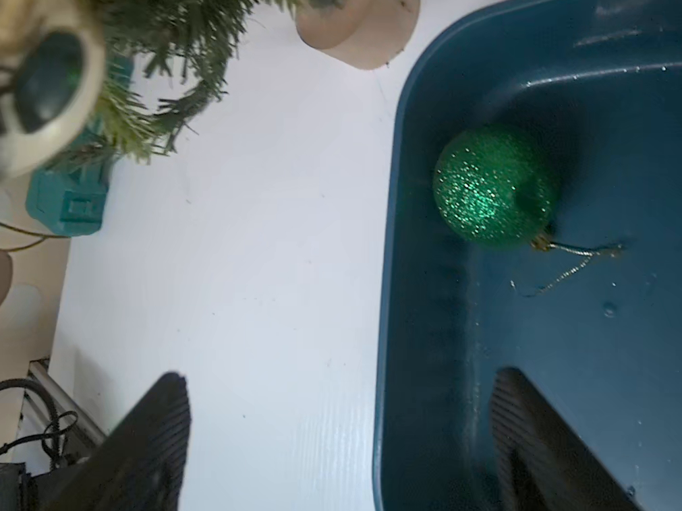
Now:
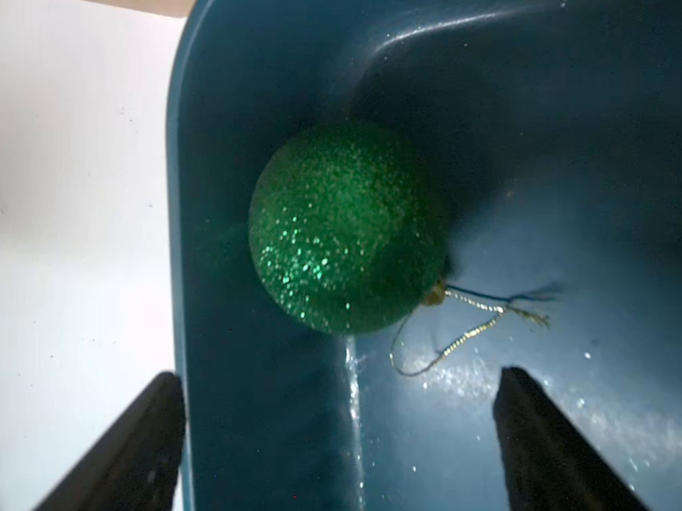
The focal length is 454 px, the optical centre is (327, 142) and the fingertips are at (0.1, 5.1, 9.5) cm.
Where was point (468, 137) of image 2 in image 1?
[572, 145]
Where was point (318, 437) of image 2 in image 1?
[449, 313]
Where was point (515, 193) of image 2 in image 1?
[600, 180]
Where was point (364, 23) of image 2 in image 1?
[510, 75]
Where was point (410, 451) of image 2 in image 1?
[516, 337]
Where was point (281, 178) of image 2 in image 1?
[460, 150]
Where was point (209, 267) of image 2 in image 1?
[407, 197]
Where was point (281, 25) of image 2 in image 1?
[464, 68]
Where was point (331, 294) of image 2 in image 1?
[490, 212]
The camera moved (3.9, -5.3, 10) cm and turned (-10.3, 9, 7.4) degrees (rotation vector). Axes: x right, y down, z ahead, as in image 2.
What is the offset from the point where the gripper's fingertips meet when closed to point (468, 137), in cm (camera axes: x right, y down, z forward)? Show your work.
In image 1: (572, 145)
Lens distortion: small
Without the rotation = (572, 145) rotated by (10.3, -9, -7.4) degrees = (484, 39)
Shift in y = 39 - 137 = -98 px
Pixels from centre = 39 - 142 = -103 px
Depth = (focal length * move down - pixels from centre * move ahead) / shift = (454 * (-5.3) - (-103) * 10) / (-98) = (-2406.2 - (-1030)) / (-98) = -1376.2 / (-98) = 14.0 cm
Right of the camera = (x - centre x) * depth / focal length = (468 - 327) * 14.0 / 454 = 4.3 cm
Down from the camera = (y - centre y) * depth / focal length = (137 - 142) * 14.0 / 454 = -0.2 cm
From the fingertips = (right, down, depth) - fingertips = (4.3, -0.2, 14.0) - (0.1, 5.1, 9.5) = (4.2, -5.3, 4.5) cm
Would closing now pinch that exact spot? no
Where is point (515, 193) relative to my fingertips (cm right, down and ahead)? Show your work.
In image 1: (600, 180)
Lens distortion: small
Without the rotation = (600, 180) rotated by (10.3, -9, -7.4) degrees = (510, 70)
Shift in y = 70 - 193 = -123 px
Pixels from centre = 70 - 142 = -72 px
Depth = (focal length * move down - pixels from centre * move ahead) / shift = (454 * (-5.3) - (-72) * 10) / (-123) = (-2406.2 - (-720)) / (-123) = -1686.2 / (-123) = 13.7 cm
Right of the camera = (x - centre x) * depth / focal length = (515 - 327) * 13.7 / 454 = 5.7 cm
Down from the camera = (y - centre y) * depth / focal length = (193 - 142) * 13.7 / 454 = 1.5 cm
From the fingertips = (right, down, depth) - fingertips = (5.7, 1.5, 13.7) - (0.1, 5.1, 9.5) = (5.6, -3.6, 4.2) cm
Would closing now pinch that exact spot? no
